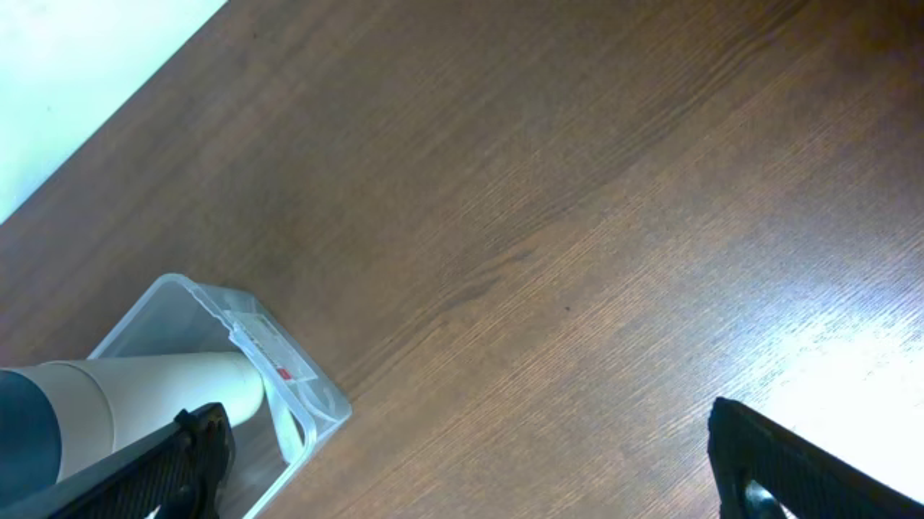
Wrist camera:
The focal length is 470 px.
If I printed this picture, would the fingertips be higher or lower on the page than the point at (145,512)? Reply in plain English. The fingertips are higher in the picture.
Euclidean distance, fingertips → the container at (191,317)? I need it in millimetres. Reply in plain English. The container sits 411 mm from the gripper's fingertips.
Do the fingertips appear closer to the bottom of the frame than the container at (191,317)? Yes.
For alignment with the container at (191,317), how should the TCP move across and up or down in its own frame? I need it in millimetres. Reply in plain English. Shift 246 mm to the left and 155 mm down.
